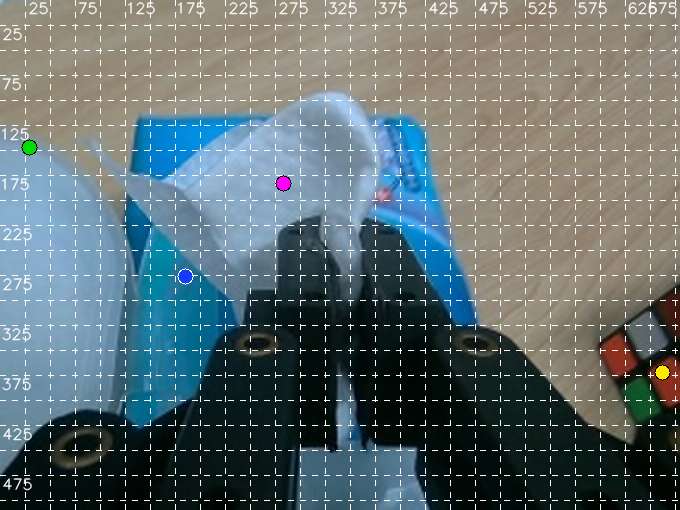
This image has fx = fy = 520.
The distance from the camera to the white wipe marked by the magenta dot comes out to 117 mm.
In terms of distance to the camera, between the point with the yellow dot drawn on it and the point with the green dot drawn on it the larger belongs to the point with the yellow dot drawn on it.
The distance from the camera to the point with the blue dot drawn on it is 147 mm.
